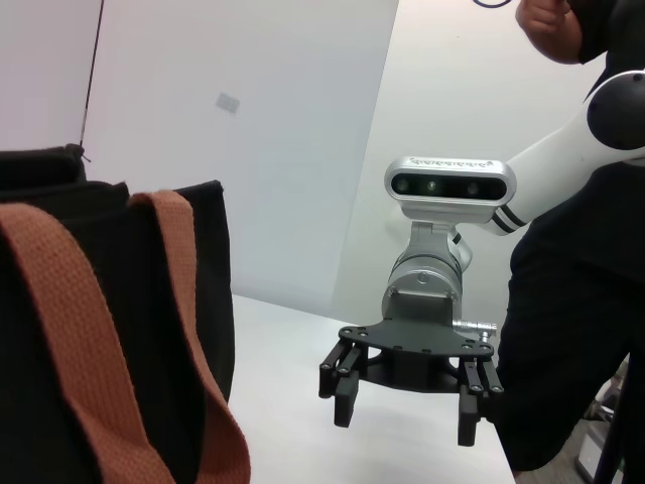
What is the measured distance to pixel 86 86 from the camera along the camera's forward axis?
0.882 m

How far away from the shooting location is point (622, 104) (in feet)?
1.583

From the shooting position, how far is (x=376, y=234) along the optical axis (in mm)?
1735

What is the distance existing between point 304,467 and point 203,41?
60.7 cm

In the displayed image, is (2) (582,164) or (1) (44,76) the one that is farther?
(1) (44,76)

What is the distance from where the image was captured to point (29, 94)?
30.11 inches

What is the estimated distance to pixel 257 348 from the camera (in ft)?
2.377

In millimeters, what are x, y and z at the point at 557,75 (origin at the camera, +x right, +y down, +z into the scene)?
(636, -447, 1630)

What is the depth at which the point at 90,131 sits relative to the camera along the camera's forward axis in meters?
0.891

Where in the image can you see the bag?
(102, 304)

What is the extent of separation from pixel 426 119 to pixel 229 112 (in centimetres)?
90.5

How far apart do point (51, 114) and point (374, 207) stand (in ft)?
3.402

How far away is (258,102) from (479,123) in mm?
954

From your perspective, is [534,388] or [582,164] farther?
[534,388]

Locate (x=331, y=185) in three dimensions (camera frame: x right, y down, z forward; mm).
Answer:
(22, -87, 888)

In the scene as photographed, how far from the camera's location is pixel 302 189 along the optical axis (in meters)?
0.889

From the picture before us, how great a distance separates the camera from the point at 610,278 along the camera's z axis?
850 millimetres
